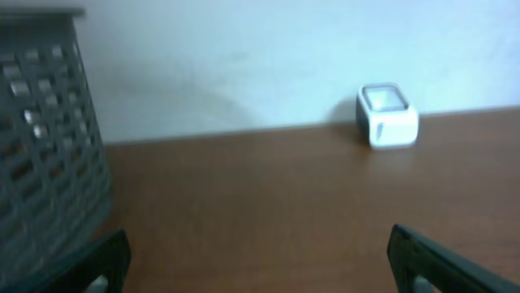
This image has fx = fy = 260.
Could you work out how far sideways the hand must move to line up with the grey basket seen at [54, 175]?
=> Left by 23.3 cm.
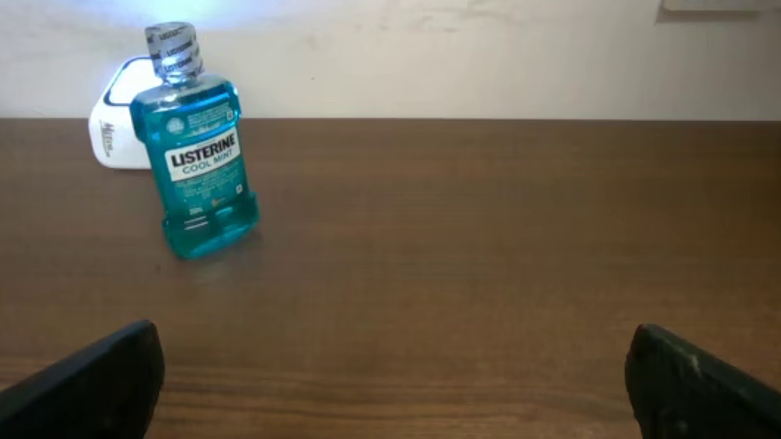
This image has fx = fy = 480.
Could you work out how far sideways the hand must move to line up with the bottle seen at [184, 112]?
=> Left by 14.5 cm.
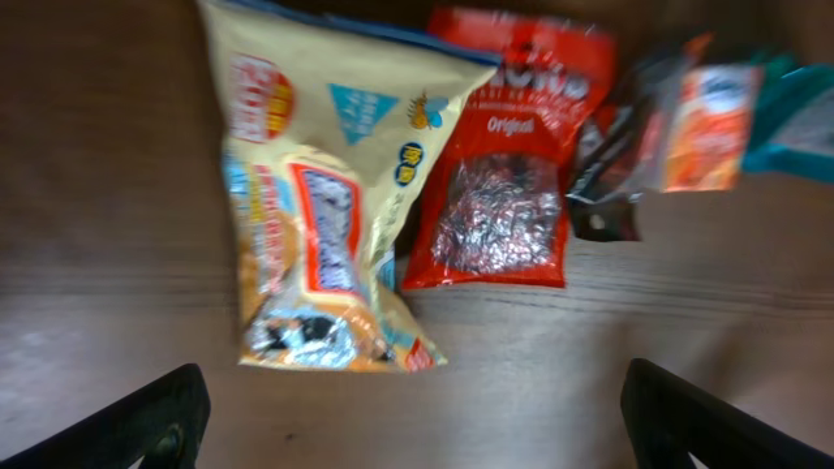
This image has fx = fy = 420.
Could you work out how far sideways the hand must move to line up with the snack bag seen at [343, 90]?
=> Left by 3.4 cm.
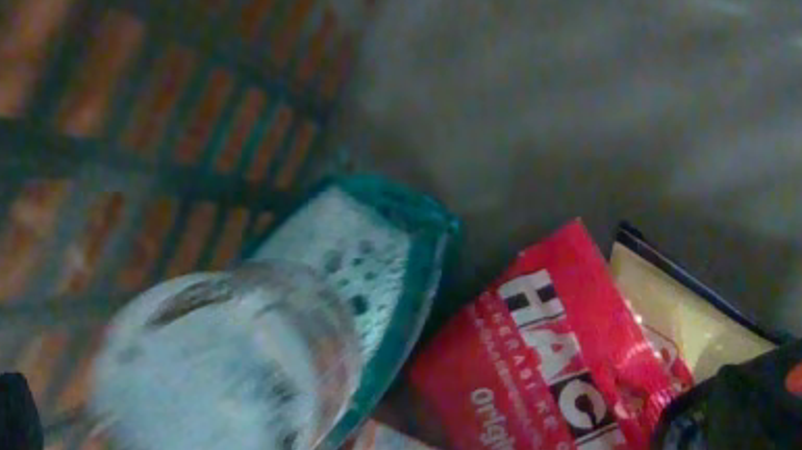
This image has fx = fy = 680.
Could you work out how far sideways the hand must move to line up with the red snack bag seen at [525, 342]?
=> Right by 5.1 cm.
